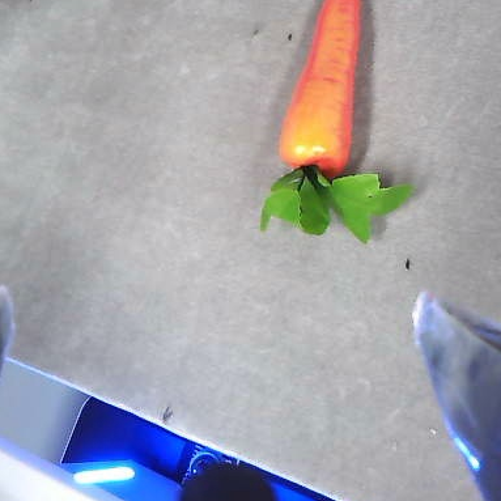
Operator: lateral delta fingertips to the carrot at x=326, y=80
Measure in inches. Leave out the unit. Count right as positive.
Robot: 2.5
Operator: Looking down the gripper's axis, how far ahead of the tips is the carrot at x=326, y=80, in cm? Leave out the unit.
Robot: 22.6
